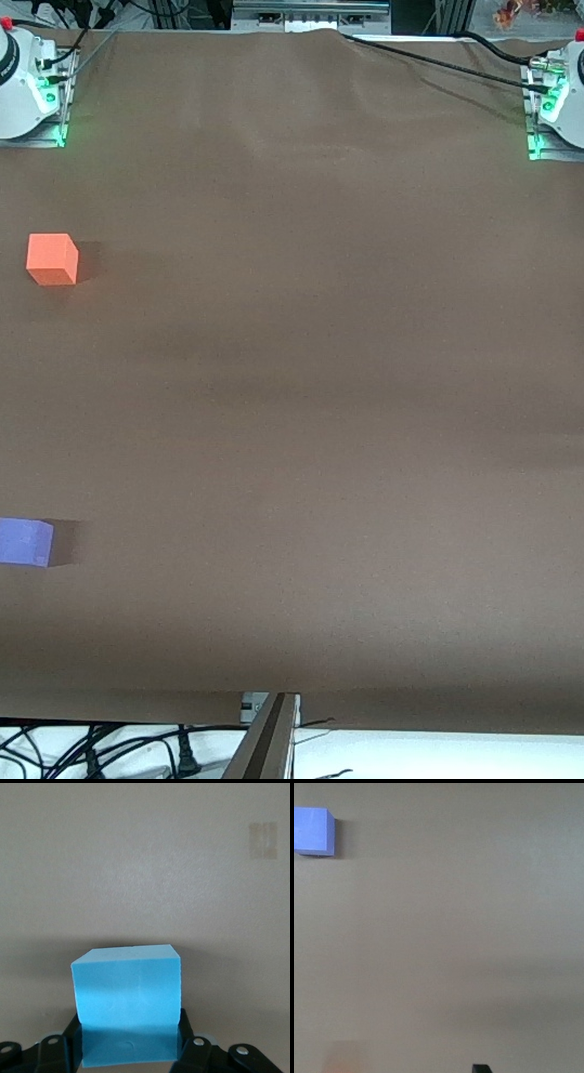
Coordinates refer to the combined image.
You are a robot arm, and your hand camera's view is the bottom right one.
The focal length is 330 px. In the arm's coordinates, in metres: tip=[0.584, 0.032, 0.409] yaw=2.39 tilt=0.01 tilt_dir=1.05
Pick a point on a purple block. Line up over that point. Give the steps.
Purple block: pixel (308, 830)
Where the gripper would land: (390, 954)
Error right in the image ~ -0.114 m
Error up in the image ~ 0.196 m
Image right, in the arm's axes = (cos(yaw), sin(yaw)) = (cos(2.39), sin(2.39)) = (-0.731, 0.683)
Image up, in the arm's axes = (-sin(yaw), cos(yaw)) = (-0.683, -0.731)
Move = error right * image right + error up * image up = -0.114 * (-0.731, 0.683) + 0.196 * (-0.683, -0.731) = (-0.051, -0.221) m
New position = tip + move = (0.584, 0.032) + (-0.051, -0.221) = (0.533, -0.189) m
Length of the move = sqrt((-0.051)**2 + (-0.221)**2) = 0.227 m
Lined up already (within 0.02 m)? 0.227 >= 0.02, so no
